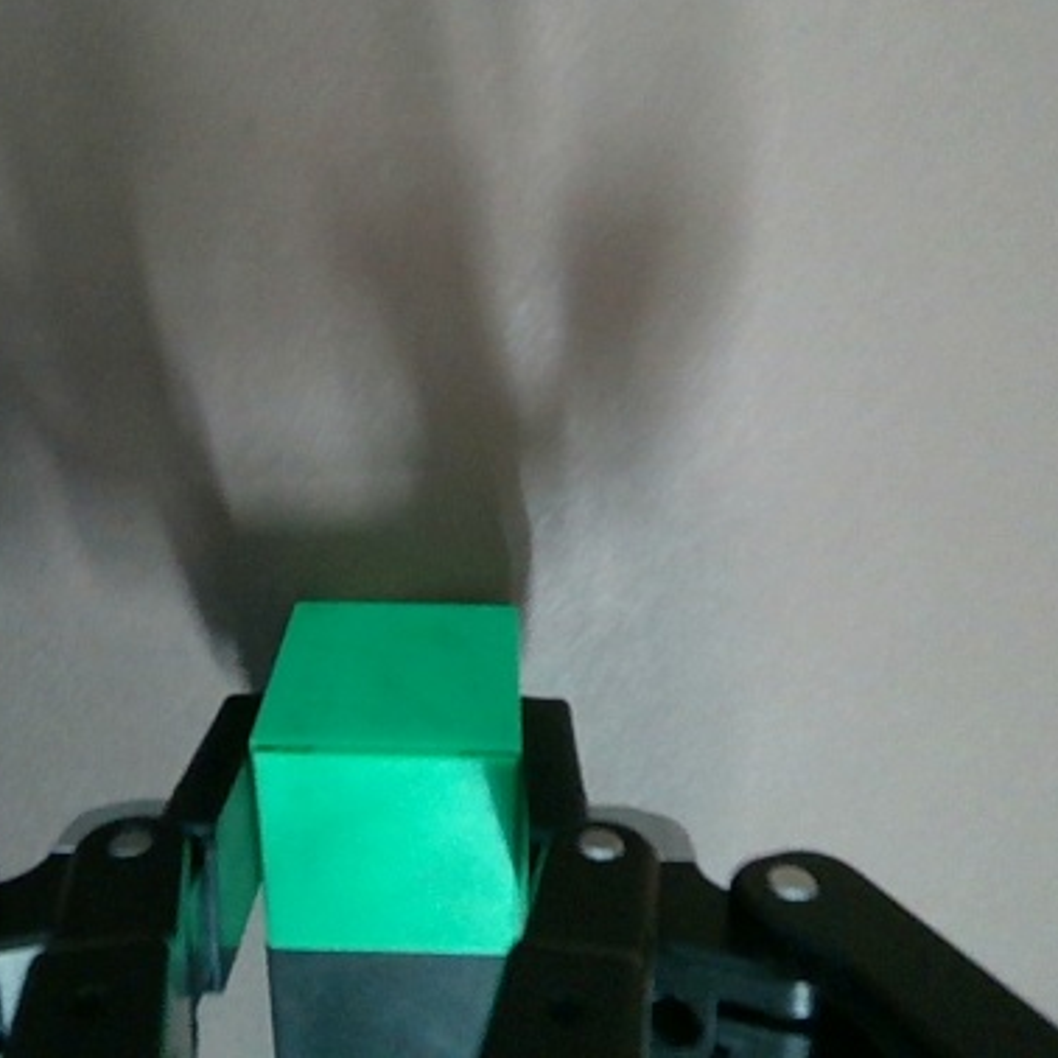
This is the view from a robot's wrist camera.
Determine the physical width of the green cube at pixel [384, 737]. Give it in inches.
Answer: The width across the green cube at pixel [384, 737] works out to 1.3 inches.
Depth estimate for the green cube at pixel [384, 737], please. Give it in inches.
Answer: The range from the camera to the green cube at pixel [384, 737] is 5.2 inches.
What would a ruler say the green cube at pixel [384, 737] is, lengthwise, in inches?
Answer: Physically, the green cube at pixel [384, 737] is about 1.8 inches in length.
